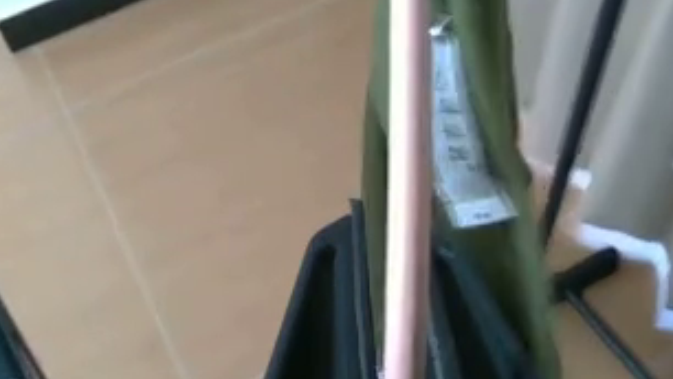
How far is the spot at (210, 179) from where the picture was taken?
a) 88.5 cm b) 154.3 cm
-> b
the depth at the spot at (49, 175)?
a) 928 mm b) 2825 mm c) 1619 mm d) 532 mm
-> c
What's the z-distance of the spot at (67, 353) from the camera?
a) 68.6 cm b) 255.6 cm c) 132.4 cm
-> c
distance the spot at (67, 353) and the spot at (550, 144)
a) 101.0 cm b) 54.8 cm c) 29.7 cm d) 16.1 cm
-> a
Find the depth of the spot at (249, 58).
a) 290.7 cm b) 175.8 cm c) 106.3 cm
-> b
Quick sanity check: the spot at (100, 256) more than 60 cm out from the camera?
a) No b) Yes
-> b
